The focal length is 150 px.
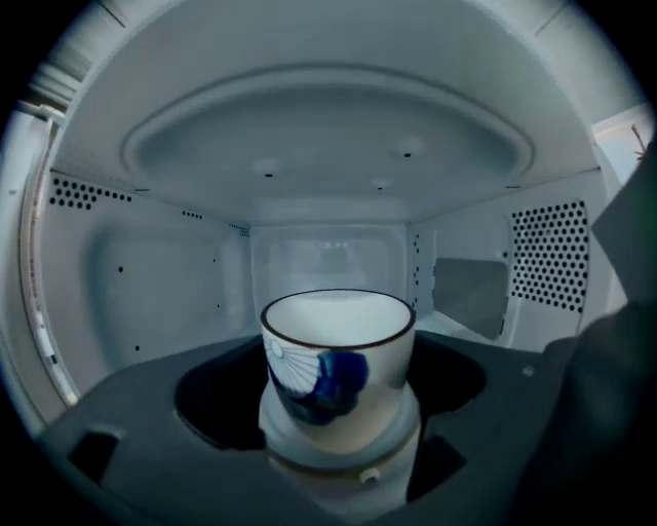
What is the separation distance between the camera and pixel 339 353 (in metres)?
0.067
